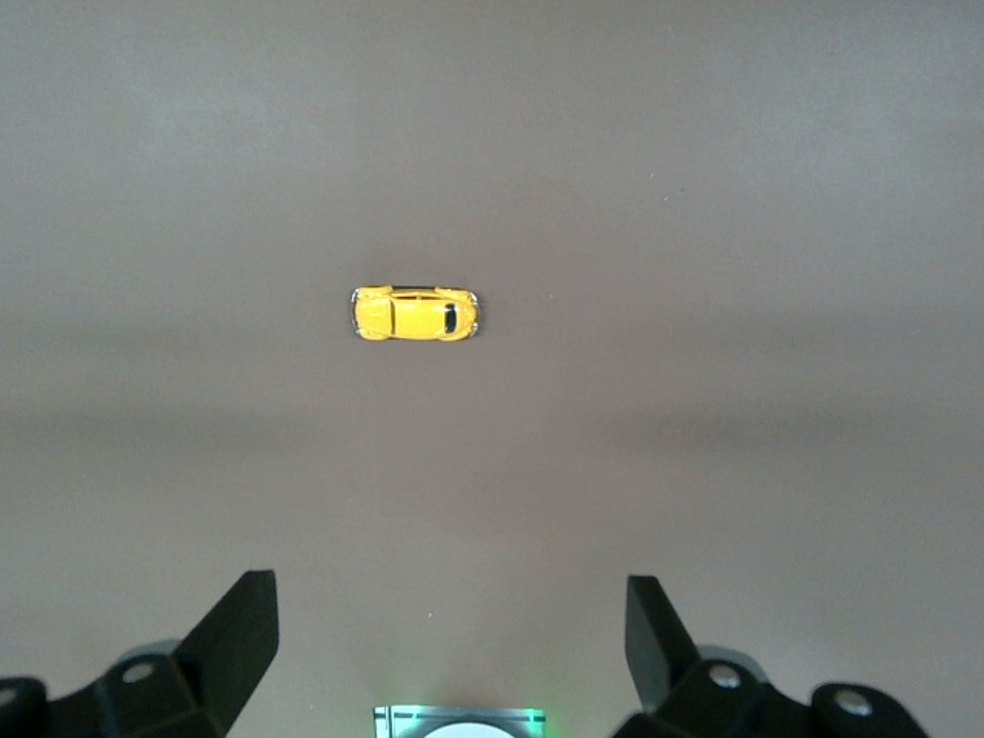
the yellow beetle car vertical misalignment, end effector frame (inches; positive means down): -2.7
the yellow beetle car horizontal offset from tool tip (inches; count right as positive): -2.3
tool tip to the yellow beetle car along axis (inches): 13.8
